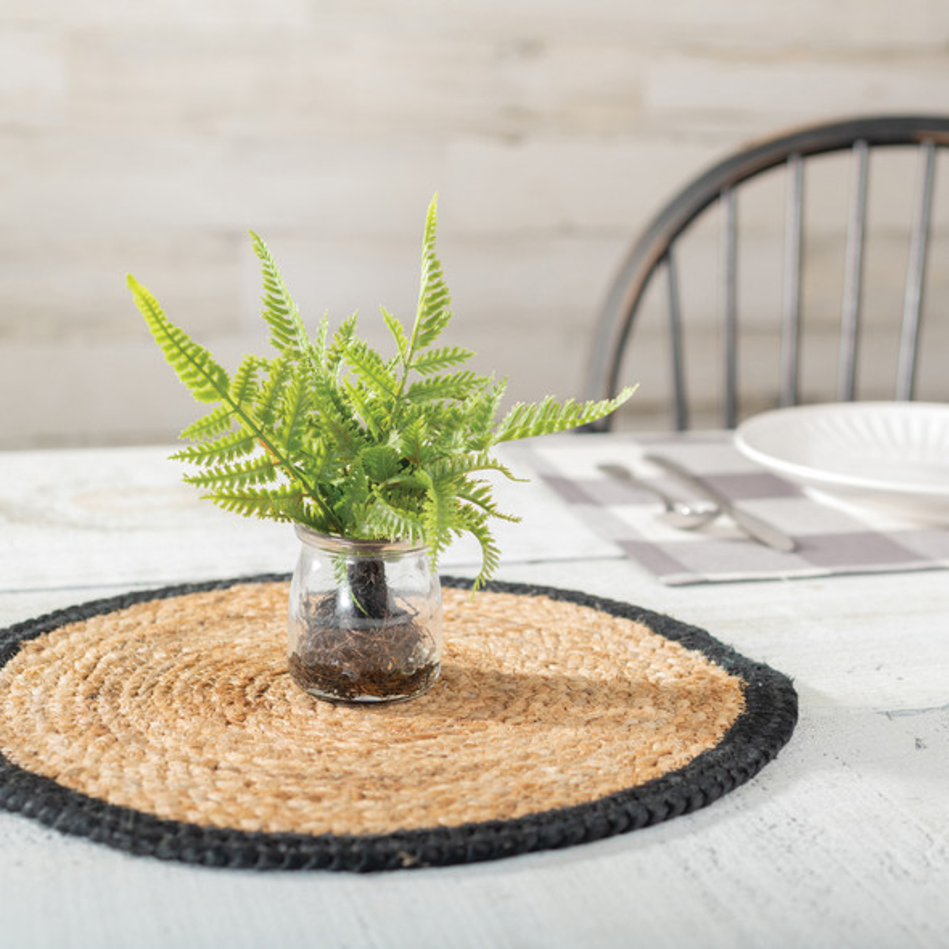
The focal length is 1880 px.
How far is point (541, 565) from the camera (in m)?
1.129
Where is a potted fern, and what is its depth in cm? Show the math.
Position in the image: (356, 470)
Opposite edges: (259, 238), (419, 692)
Apparent span = √((419 − 259)² + (692 − 238)²) = 481 px
Physical span ≈ 22.5 cm
Distance from the camera = focal length × physical span ÷ apparent span = 1880 × 22.5 ÷ 481 = 87.9 cm
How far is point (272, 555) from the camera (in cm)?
114.2
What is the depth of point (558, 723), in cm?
88.2
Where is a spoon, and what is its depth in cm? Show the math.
Position in the image: (669, 504)
Opposite edges: (599, 465), (708, 521)
Apparent span = √((708 − 599)² + (521 − 465)²) = 123 px
Physical span ≈ 7.9 cm
Distance from the camera = focal length × physical span ÷ apparent span = 1880 × 7.9 ÷ 123 = 120.7 cm
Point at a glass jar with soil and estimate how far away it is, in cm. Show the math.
Position in the image: (364, 620)
Opposite edges: (338, 538), (390, 700)
Apparent span = √((390 − 338)² + (700 − 538)²) = 170 px
Physical span ≈ 8.1 cm
Distance from the camera = focal length × physical span ÷ apparent span = 1880 × 8.1 ÷ 170 = 89.6 cm
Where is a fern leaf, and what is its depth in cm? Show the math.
Position in the image: (430, 291)
Opposite edges: (410, 364), (436, 195)
Apparent span = √((436 − 410)² + (364 − 195)²) = 171 px
Physical span ≈ 8.1 cm
Distance from the camera = focal length × physical span ÷ apparent span = 1880 × 8.1 ÷ 171 = 89.1 cm
